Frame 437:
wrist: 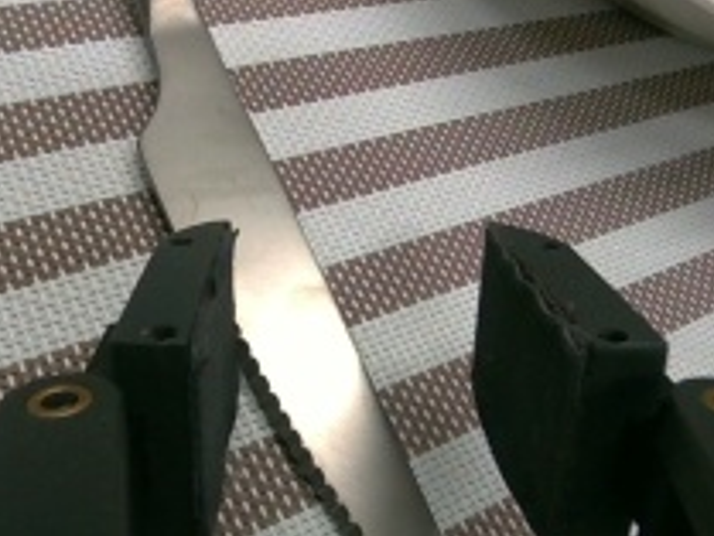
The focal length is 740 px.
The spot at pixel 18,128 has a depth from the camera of 5 inches.
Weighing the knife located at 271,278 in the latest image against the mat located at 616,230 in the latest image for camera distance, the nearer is the knife.
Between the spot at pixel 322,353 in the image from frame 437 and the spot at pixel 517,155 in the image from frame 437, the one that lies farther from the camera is the spot at pixel 517,155 in the image from frame 437.
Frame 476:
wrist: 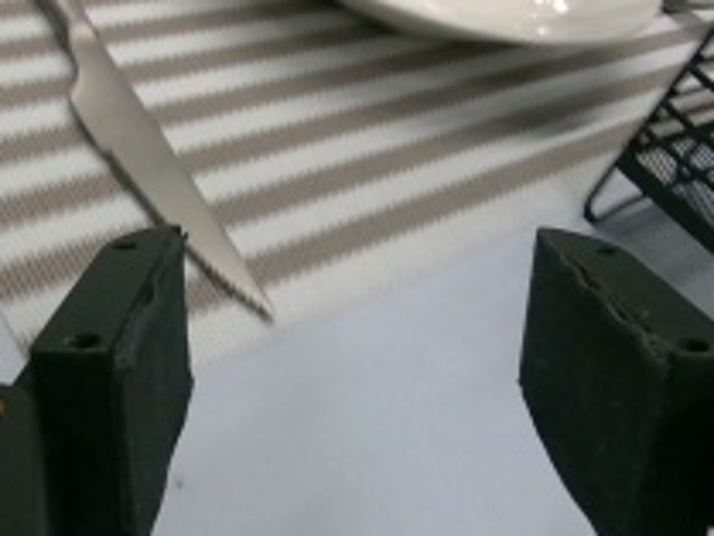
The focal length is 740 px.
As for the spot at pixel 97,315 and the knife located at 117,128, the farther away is the knife located at 117,128.
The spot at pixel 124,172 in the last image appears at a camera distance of 8 inches.
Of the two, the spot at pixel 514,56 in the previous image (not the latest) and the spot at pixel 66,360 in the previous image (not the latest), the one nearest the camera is the spot at pixel 66,360 in the previous image (not the latest).
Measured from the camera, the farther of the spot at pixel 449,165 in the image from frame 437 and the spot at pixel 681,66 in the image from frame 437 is the spot at pixel 681,66 in the image from frame 437.
